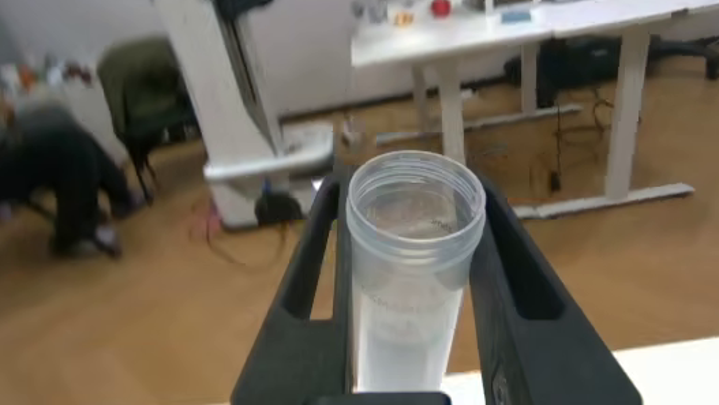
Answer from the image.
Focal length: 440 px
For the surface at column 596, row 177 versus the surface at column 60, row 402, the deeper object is the surface at column 596, row 177.
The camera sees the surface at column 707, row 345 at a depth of 33cm.
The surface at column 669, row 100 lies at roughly 237cm from the camera.
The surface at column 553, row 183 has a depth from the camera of 183cm.
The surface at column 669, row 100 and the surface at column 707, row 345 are 259cm apart.
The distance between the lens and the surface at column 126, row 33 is 287cm.
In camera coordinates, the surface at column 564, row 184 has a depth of 185cm.
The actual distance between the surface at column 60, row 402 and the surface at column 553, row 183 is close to 191cm.
